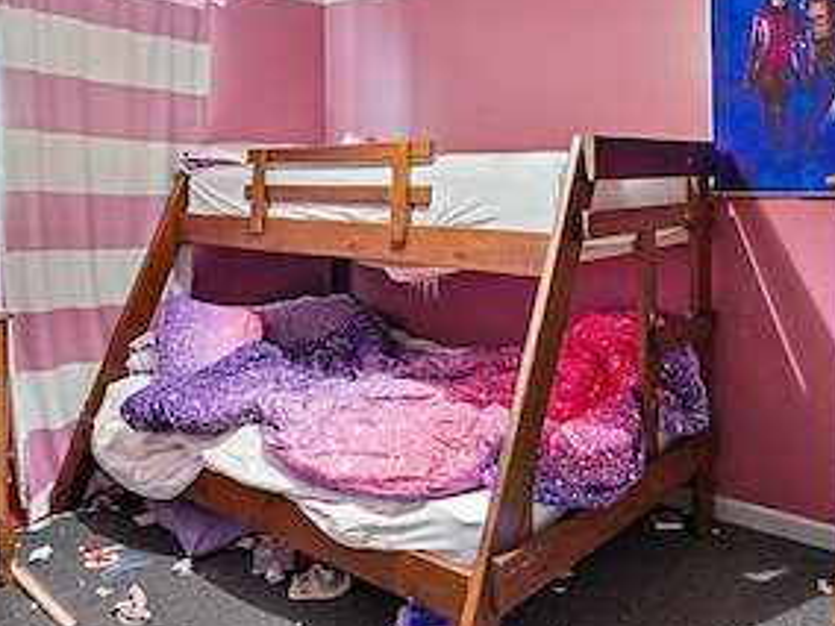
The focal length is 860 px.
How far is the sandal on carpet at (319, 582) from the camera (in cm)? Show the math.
Endpoints: (287, 584), (353, 584)
True span ≈ 20.5 cm
Span in pixels = 353 - 287 = 66 px
Distance = focal length × true span / span in pixels = 860 × 20.5 / 66 = 267.1 cm
